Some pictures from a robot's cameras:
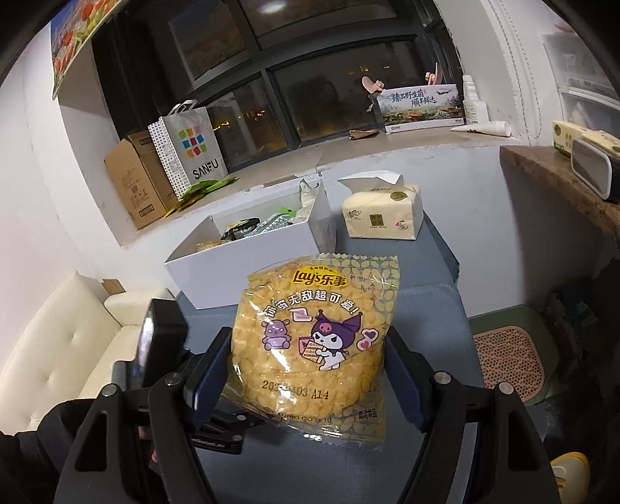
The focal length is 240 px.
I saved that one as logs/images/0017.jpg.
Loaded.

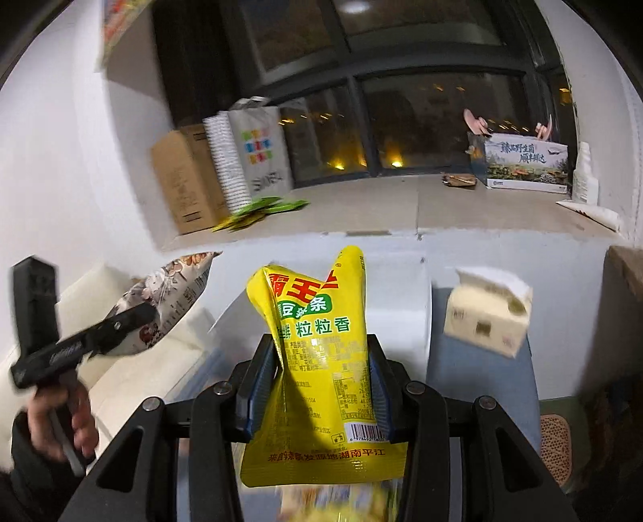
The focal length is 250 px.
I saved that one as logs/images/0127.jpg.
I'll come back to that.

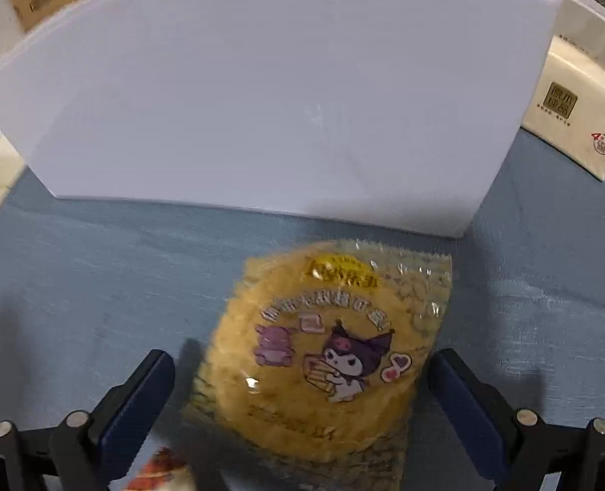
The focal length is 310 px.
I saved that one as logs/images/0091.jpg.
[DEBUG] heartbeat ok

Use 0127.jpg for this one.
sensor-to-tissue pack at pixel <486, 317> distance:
27.9 centimetres.
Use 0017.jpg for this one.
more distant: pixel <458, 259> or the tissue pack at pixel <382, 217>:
Pixel <458, 259>.
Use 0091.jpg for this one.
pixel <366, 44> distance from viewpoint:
7.0 centimetres.
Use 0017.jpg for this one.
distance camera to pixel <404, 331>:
25.6 centimetres.
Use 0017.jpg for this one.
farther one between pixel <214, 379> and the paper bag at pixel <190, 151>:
The paper bag at pixel <190, 151>.
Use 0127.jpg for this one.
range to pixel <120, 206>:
76.4 centimetres.
